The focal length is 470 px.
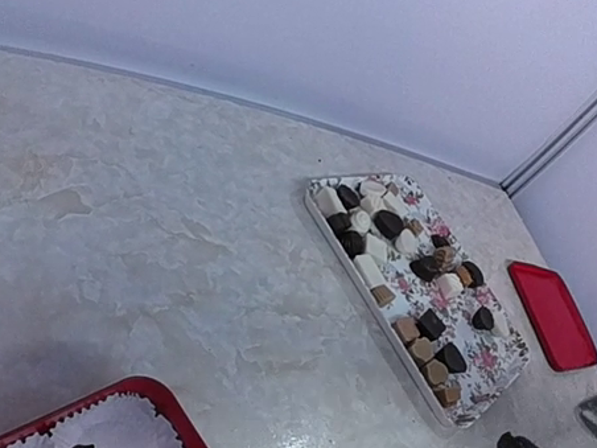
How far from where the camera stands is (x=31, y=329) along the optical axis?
0.26m

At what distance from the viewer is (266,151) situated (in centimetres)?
51.5

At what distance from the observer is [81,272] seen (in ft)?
1.00

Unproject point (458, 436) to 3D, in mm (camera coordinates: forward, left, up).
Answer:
(394, -153, -200)

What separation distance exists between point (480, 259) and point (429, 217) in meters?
0.11

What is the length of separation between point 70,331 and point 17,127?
0.646 feet

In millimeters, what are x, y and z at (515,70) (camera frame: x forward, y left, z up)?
(663, -345, 246)

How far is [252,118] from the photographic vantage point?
544mm

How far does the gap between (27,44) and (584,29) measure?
79.6 cm

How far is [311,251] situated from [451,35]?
14.64 inches

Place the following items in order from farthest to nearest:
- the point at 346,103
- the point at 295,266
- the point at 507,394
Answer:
1. the point at 346,103
2. the point at 507,394
3. the point at 295,266

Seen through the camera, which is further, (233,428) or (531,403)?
(531,403)

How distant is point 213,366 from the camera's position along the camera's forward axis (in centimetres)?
31.7

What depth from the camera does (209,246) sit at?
387mm

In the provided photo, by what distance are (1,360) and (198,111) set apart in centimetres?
33.8

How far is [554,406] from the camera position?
511 mm

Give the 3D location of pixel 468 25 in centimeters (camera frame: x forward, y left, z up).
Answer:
(57.4, -23.3, 27.3)

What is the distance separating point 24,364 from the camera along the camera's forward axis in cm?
24.4

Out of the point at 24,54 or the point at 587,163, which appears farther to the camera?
the point at 587,163

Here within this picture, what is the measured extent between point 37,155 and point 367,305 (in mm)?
330

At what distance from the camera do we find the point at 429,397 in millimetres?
397

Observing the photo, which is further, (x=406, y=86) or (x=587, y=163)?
(x=587, y=163)

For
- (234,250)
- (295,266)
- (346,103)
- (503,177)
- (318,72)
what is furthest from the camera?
(503,177)
